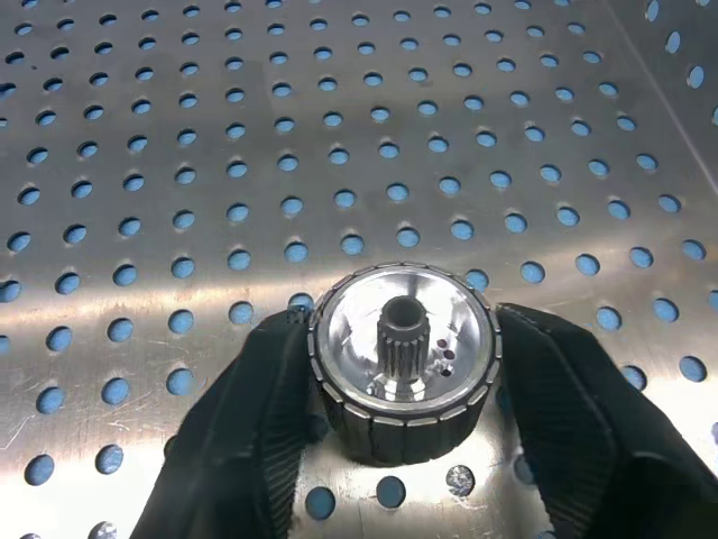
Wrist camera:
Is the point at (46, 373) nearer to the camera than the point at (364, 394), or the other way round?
point at (364, 394)
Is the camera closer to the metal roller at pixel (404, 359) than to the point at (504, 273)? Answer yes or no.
Yes
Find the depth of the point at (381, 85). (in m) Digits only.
0.151
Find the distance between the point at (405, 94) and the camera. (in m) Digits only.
0.149
